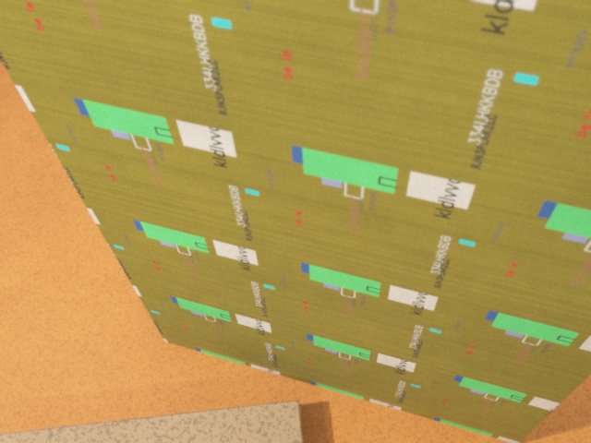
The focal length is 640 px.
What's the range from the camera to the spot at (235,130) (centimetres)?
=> 18.1
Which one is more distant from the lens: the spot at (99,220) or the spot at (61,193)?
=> spot at (61,193)
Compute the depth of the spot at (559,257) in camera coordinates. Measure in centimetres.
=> 18.5
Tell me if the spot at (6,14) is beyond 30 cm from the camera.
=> no
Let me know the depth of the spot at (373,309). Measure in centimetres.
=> 25.2
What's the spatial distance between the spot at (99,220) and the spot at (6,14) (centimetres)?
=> 10.6
